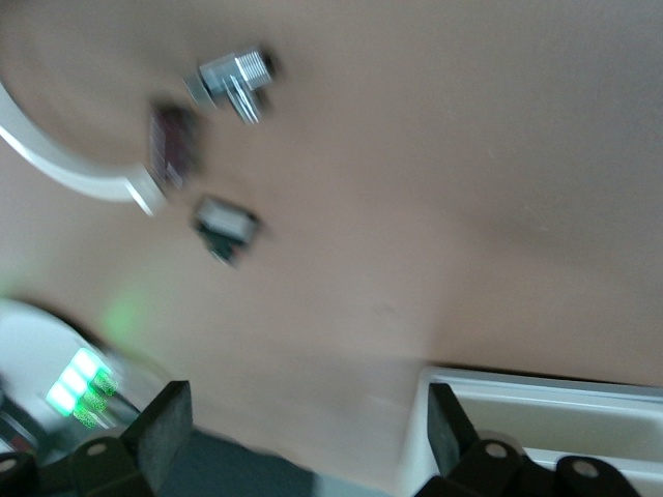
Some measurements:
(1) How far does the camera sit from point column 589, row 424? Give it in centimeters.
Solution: roughly 47.0cm
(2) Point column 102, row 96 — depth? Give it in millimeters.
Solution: roughly 308mm
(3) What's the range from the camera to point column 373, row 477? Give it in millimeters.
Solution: roughly 767mm
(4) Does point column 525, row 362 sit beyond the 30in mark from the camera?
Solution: nope
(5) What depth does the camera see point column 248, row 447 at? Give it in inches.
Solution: roughly 30.1in
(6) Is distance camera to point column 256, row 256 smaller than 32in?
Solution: yep
